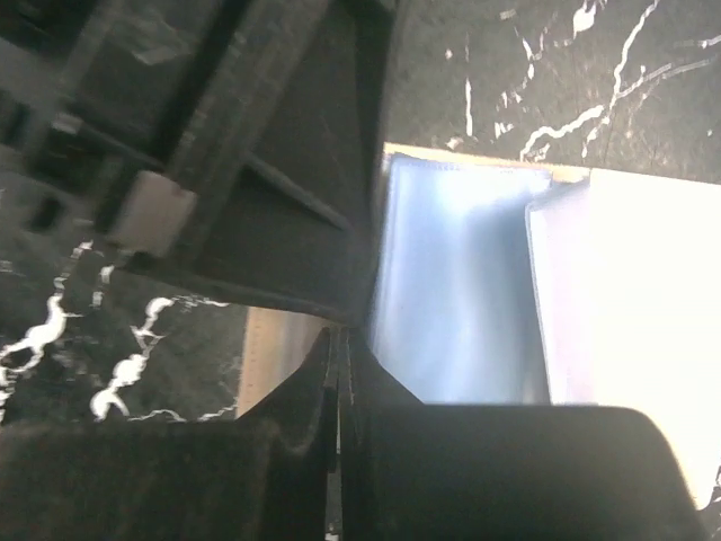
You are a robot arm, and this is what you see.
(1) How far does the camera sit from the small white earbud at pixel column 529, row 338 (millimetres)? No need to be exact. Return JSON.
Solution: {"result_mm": null}
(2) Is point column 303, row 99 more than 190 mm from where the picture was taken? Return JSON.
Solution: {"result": false}
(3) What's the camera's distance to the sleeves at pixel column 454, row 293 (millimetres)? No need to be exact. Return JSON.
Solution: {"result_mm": 151}
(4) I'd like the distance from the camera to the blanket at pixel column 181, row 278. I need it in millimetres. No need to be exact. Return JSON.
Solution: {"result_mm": null}
